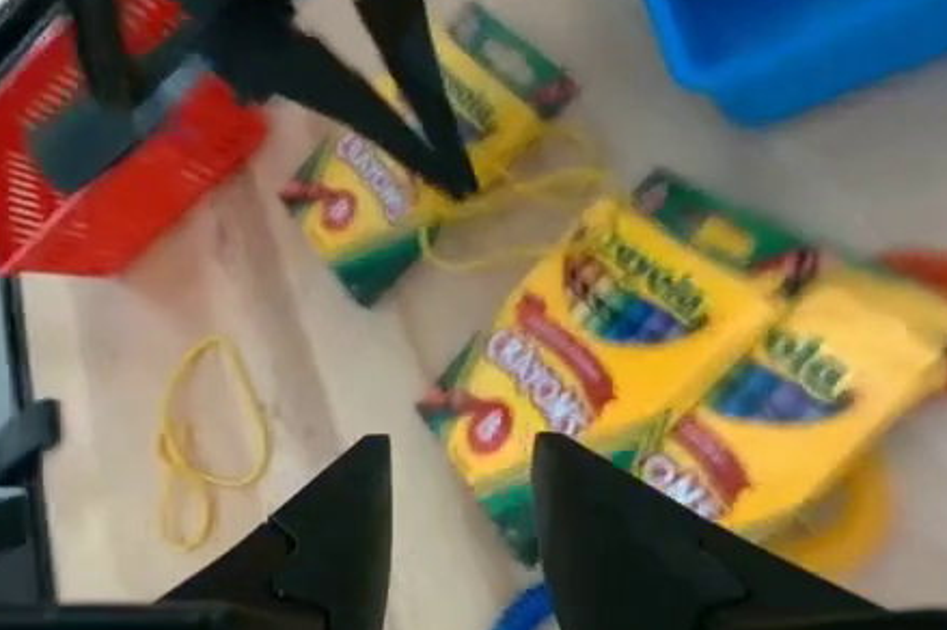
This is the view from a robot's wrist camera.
1. How far are the tips of the gripper jaws from the packs at column 648, row 361?
Approximately 0.100 metres.
